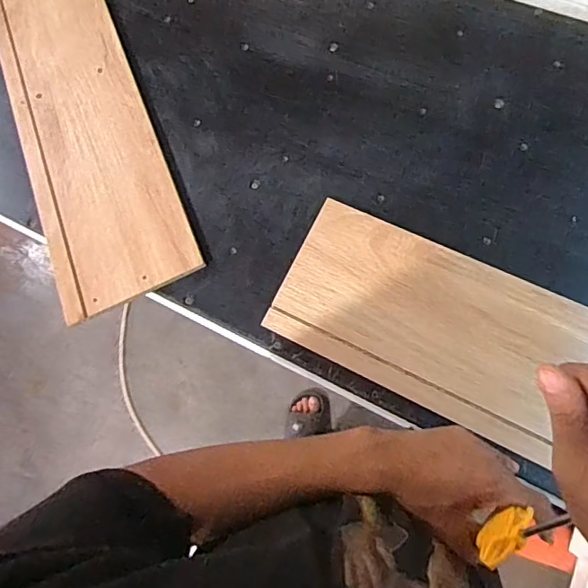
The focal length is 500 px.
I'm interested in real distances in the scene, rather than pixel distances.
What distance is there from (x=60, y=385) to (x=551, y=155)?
1.434 metres

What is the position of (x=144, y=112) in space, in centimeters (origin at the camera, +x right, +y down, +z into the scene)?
(-20.6, -25.6, 68.7)

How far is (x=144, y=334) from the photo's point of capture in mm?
1513

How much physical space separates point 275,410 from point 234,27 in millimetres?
1069

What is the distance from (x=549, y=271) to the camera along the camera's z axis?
1.894ft

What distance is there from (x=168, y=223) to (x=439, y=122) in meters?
0.375

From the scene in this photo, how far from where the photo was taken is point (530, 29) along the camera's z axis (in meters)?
0.638

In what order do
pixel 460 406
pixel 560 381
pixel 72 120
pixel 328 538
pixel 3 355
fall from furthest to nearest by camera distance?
1. pixel 3 355
2. pixel 72 120
3. pixel 460 406
4. pixel 328 538
5. pixel 560 381

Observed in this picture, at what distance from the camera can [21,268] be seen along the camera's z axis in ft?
5.545

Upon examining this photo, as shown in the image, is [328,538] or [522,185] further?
[522,185]

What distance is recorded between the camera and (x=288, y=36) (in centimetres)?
69.9

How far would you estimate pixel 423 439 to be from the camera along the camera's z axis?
472 mm

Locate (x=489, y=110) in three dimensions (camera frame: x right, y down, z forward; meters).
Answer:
(0.261, -0.244, 0.620)

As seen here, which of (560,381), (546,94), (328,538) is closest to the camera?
(560,381)

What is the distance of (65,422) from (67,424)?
1.2 centimetres

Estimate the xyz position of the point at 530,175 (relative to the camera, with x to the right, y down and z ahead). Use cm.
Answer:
(30.0, -15.0, 59.8)

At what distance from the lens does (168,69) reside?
70.3 cm

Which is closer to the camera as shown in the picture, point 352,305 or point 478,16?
point 352,305

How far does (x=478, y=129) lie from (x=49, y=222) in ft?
1.861

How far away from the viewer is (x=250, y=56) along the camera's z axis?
2.303 feet

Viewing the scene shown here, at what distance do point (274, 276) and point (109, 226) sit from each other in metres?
0.219

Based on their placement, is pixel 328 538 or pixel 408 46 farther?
pixel 408 46

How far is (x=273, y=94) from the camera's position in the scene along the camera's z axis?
67.9 cm
